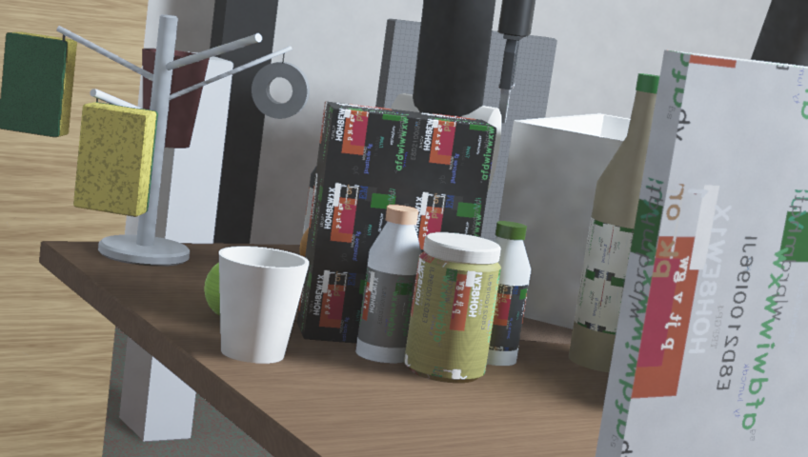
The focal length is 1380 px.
What is the depth value of the bottle at <390, 288>, in metres? Maybe 1.31m.
Say the depth of the jar at <453, 307>. I need it in metres. 1.27m, roughly.
What is the depth value of the box at <373, 180>, in metres? Maybe 1.34m.
Which one is less deep in the scene, the sponge at <37, 84> or pixel <566, 447>? Pixel <566, 447> is nearer the lens.
What's the distance from my viewpoint to pixel <99, 115>, in metres? Somewhere near 1.46m.
